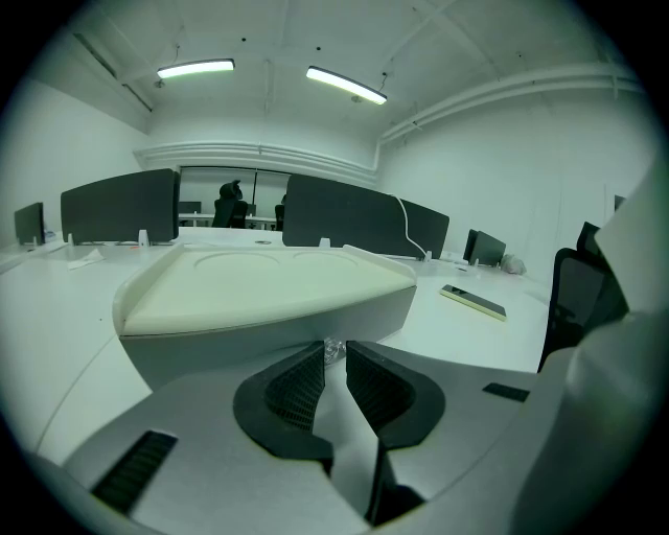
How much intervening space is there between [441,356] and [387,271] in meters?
0.121

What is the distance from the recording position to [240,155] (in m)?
2.360

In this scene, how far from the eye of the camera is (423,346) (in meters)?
0.164

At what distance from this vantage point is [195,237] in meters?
0.547

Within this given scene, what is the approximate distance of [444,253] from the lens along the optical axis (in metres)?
0.966

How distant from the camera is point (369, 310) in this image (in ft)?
0.406

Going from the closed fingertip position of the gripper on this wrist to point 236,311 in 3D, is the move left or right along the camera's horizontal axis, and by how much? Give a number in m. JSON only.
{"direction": "left", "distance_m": 0.059}

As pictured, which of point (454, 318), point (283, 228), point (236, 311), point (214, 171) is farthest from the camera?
point (214, 171)

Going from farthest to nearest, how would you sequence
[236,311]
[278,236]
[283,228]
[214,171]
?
1. [214,171]
2. [278,236]
3. [283,228]
4. [236,311]

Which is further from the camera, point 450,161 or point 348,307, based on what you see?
point 450,161

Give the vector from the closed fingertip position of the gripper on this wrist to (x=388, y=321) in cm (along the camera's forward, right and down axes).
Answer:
(3.1, 4.2, -0.1)

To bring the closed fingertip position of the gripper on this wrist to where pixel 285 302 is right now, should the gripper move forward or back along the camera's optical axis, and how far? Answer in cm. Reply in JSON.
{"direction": "back", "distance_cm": 2.1}

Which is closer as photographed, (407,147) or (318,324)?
(318,324)

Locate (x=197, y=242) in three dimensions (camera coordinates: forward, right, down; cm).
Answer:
(46.5, -50.3, -8.4)

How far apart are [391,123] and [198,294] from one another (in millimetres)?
4122

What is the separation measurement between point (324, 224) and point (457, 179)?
7.812 ft

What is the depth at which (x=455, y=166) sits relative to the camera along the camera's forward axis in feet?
5.669

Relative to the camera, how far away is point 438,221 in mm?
685

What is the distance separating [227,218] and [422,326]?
59.65 inches

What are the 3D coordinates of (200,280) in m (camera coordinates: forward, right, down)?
(0.092, -0.095, 0.010)

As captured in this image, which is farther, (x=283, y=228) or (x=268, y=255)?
(x=283, y=228)

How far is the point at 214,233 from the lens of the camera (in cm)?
69.9

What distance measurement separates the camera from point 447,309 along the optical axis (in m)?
0.262

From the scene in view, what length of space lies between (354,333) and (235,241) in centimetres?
62.3

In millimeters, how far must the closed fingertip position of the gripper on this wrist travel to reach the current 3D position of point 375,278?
67

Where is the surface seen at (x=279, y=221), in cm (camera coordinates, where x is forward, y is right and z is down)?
(266.9, -99.1, -80.3)

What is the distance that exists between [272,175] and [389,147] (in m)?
2.631
